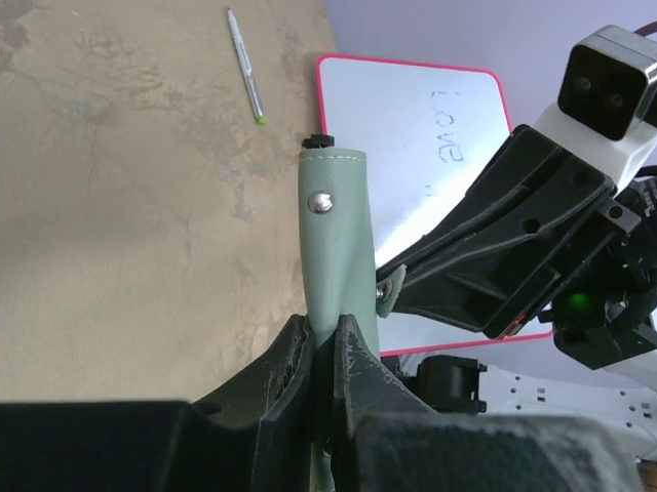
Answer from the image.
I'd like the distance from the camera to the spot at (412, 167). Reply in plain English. The spot at (412, 167) sits 59.7 centimetres from the camera.
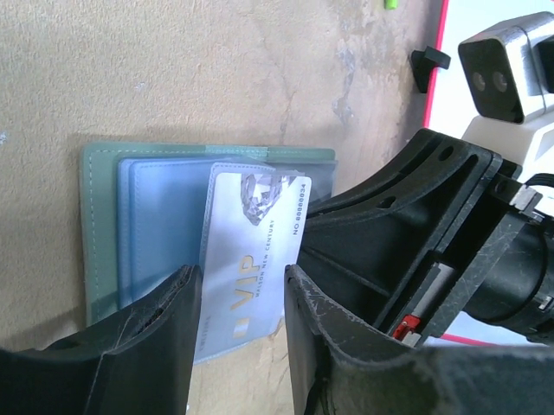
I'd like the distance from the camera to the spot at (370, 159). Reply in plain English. The spot at (370, 159) sits 34.7 centimetres from the camera.
